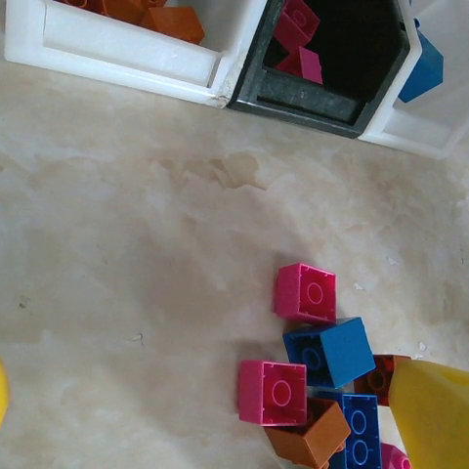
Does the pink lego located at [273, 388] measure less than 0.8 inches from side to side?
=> No.
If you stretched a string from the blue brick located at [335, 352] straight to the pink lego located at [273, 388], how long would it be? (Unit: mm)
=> Looks like 44 millimetres.
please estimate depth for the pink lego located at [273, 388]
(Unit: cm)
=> 20.3 centimetres, roughly.
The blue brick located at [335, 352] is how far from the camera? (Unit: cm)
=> 21.8 centimetres or so.
